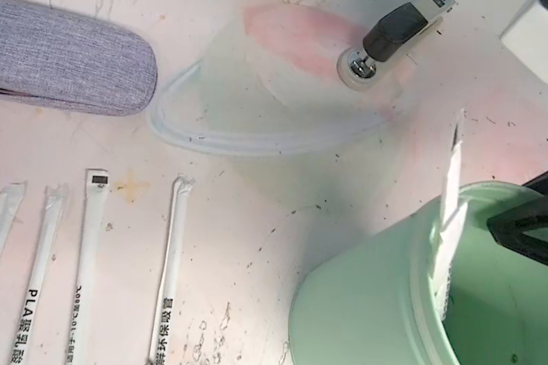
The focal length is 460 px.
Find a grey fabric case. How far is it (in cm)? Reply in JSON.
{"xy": [20, 61], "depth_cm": 29.5}
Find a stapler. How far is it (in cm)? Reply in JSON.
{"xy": [400, 31], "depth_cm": 38.0}
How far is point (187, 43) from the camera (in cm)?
37.9
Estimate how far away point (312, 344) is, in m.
0.27
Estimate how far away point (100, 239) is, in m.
0.30
